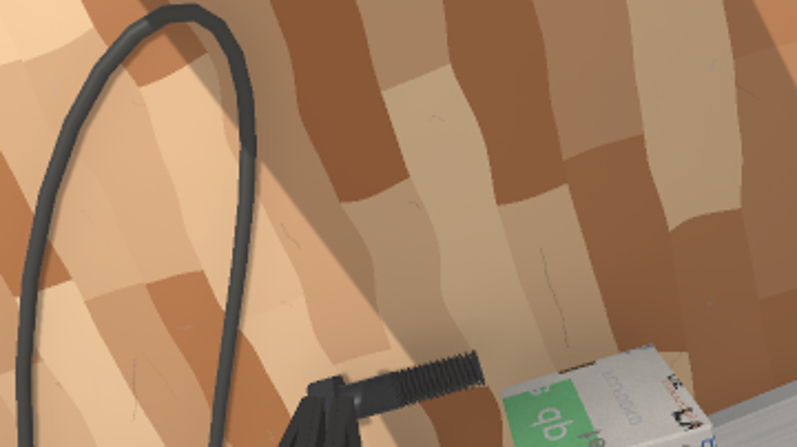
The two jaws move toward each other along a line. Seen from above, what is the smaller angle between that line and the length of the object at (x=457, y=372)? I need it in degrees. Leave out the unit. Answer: 18
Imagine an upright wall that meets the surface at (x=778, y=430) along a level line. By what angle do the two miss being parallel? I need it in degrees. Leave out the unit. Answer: 90
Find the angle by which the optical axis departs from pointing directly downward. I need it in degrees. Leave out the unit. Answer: 20
